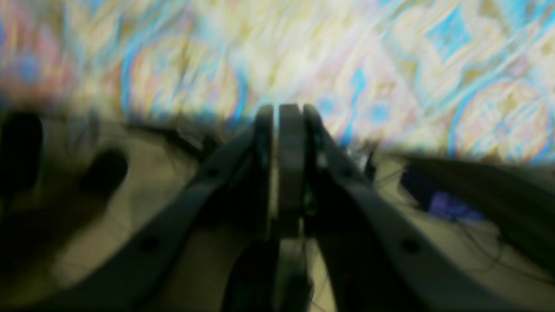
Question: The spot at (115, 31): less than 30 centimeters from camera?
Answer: yep

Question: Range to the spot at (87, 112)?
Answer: about 23.7 centimeters

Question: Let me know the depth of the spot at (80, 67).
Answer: about 22.7 centimeters

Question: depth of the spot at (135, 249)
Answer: about 6.2 centimeters

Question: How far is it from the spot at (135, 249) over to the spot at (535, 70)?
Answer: about 29.3 centimeters

